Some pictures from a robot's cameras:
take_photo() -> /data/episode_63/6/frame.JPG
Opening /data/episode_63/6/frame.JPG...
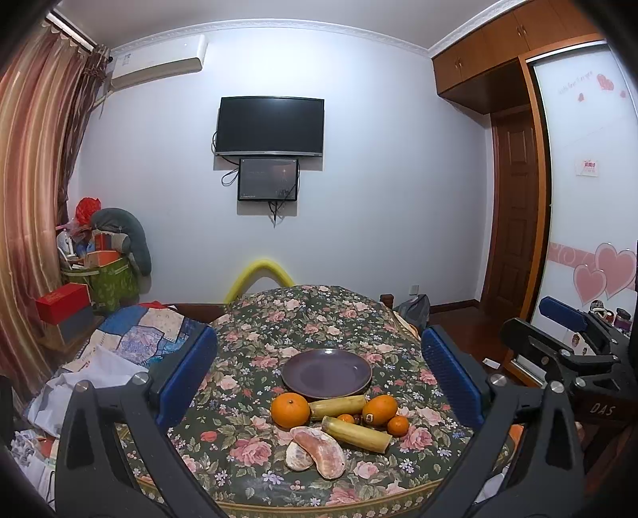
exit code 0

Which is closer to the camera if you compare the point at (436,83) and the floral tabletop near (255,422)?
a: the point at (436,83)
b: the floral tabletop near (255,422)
b
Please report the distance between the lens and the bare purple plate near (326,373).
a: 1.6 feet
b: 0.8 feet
a
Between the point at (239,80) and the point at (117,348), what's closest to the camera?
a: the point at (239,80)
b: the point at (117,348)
b
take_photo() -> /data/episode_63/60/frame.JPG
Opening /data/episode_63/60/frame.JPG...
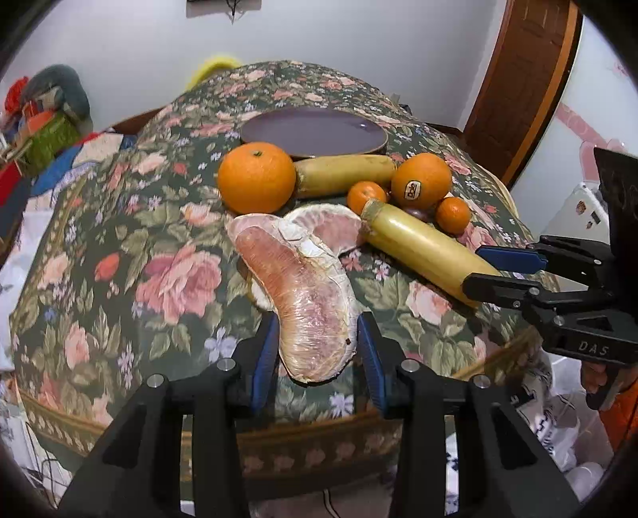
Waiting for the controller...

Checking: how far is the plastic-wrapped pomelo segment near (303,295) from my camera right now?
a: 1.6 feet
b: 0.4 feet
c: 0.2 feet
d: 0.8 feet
b
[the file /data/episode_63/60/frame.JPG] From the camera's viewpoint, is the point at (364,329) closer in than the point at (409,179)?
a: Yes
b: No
a
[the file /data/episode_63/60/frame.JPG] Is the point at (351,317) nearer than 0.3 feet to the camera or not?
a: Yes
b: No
b
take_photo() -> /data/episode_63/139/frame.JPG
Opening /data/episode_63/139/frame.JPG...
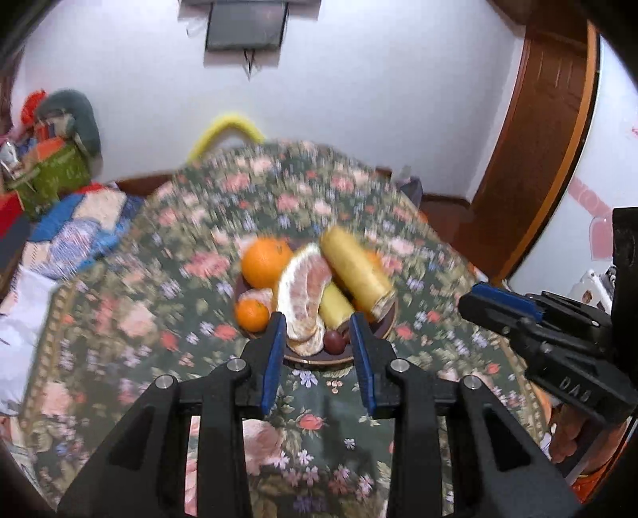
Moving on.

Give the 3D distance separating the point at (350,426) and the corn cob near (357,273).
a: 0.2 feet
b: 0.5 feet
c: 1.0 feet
b
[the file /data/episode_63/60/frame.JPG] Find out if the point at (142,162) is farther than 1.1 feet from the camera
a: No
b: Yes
a
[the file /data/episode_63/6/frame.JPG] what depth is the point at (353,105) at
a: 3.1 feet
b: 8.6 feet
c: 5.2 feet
c
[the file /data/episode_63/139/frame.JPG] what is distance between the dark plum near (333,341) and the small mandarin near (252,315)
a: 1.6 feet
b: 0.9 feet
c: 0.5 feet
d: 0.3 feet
d
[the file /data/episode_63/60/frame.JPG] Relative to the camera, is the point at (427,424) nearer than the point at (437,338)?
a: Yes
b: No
a
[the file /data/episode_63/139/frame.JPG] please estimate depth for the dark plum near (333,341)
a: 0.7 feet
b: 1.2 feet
a
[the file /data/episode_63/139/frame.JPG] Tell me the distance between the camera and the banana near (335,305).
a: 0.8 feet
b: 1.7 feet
a
